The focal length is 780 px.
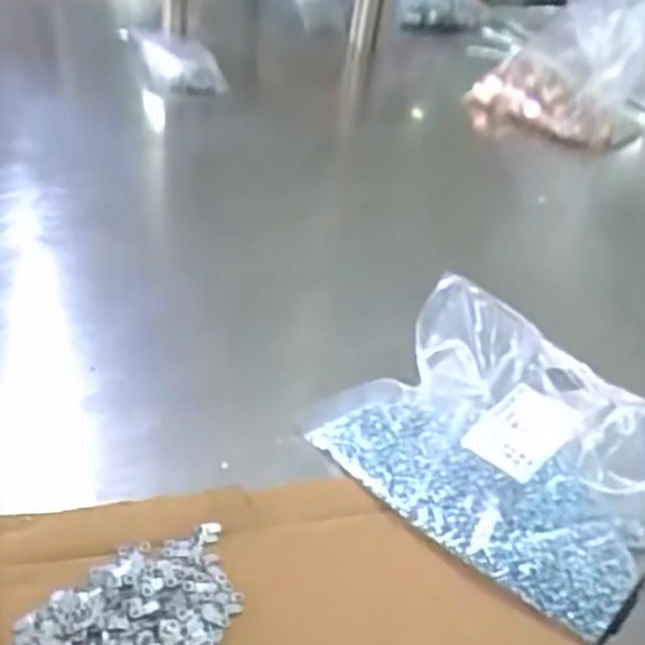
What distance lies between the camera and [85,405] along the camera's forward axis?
1.448ft

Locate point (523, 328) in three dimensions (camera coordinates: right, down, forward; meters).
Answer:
(0.119, 0.004, 0.467)

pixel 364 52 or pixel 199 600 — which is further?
pixel 364 52

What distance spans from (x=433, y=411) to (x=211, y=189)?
1.062ft

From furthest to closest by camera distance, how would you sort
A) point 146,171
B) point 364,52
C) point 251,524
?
1. point 364,52
2. point 146,171
3. point 251,524

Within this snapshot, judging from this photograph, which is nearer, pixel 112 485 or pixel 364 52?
pixel 112 485

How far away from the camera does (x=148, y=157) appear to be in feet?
2.303

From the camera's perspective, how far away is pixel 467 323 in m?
0.466

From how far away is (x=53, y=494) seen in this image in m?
0.393

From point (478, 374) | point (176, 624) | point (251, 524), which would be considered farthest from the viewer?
point (478, 374)

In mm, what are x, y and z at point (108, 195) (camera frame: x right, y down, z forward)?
(-177, -104, 649)

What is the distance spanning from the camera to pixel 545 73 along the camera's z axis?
0.921 meters

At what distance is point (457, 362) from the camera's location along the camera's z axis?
1.529ft

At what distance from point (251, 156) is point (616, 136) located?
0.424 m

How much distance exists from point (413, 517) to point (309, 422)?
0.286ft

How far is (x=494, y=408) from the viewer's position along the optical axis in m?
0.410

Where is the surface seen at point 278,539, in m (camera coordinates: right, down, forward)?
(-0.022, 0.108, 0.380)

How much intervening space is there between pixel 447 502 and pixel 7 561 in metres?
0.212

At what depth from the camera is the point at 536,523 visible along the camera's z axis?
0.390 m

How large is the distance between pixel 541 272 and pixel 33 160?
614mm

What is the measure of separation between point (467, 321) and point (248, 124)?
403 mm

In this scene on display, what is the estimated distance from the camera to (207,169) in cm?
70.7
